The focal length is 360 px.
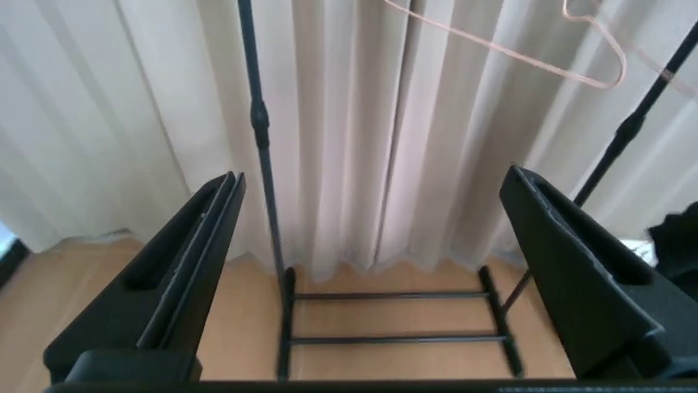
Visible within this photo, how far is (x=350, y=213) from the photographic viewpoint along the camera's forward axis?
1.252 m

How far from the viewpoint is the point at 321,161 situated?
1024 mm

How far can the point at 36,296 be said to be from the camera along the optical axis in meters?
1.296

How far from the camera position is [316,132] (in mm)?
966

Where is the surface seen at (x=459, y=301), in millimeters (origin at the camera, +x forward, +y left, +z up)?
(1327, -432, -394)

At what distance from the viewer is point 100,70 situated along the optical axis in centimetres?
87.4

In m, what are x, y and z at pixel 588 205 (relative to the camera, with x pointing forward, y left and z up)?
(1.245, -0.862, -0.034)

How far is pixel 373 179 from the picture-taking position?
1.077 metres

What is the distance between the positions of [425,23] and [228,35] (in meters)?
0.441

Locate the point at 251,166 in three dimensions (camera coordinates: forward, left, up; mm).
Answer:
(1079, 279, 90)

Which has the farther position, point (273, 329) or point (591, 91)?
point (273, 329)

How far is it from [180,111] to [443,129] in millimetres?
713

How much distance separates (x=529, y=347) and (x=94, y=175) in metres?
1.565

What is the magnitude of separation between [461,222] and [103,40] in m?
1.221

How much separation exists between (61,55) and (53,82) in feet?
0.304

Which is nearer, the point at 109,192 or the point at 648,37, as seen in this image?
the point at 648,37

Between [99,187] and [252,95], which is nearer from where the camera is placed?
[252,95]

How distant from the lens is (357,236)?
1.306 m

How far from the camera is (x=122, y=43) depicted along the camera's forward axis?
815 millimetres

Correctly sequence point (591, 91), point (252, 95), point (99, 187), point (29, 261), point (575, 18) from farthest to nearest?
point (29, 261) > point (99, 187) > point (591, 91) > point (575, 18) > point (252, 95)

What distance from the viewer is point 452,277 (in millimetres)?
1402

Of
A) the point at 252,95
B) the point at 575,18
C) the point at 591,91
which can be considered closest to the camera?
the point at 252,95

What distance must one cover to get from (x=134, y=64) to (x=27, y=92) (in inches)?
12.79
